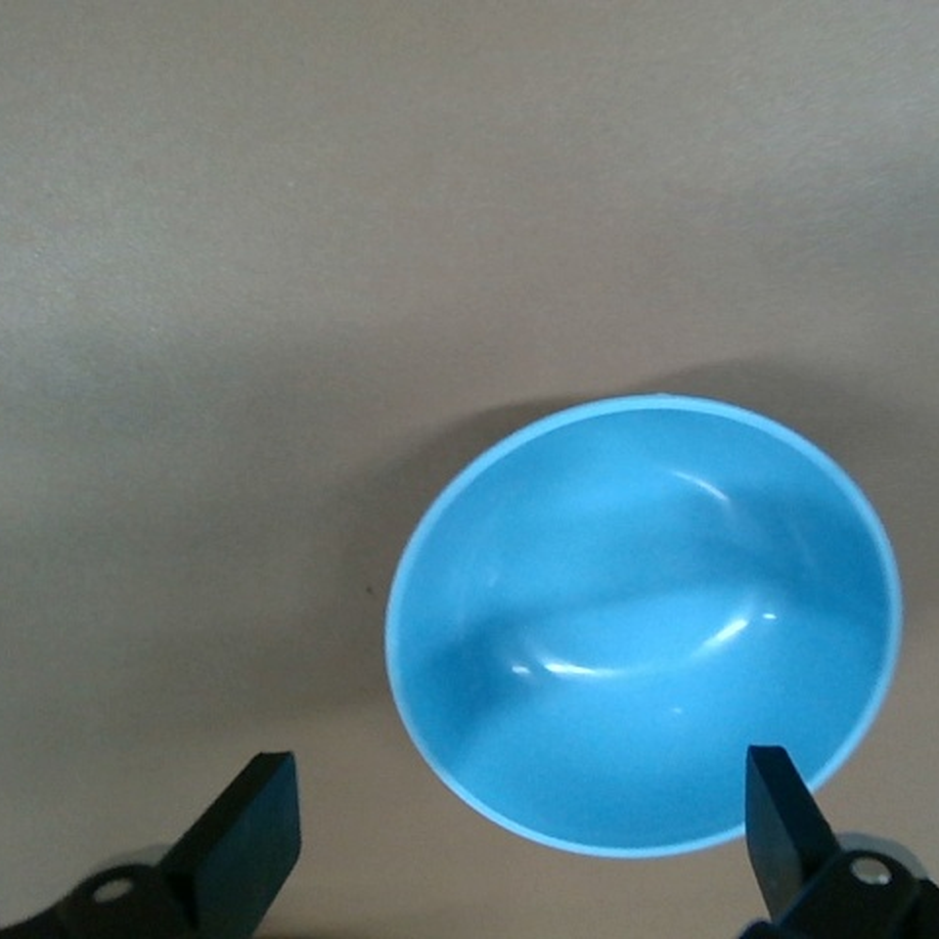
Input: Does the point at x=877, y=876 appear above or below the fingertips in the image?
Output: below
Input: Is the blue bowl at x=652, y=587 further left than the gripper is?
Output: no
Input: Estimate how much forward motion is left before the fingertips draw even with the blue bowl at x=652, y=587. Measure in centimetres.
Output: about 8.3 cm
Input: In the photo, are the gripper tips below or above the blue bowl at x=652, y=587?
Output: below
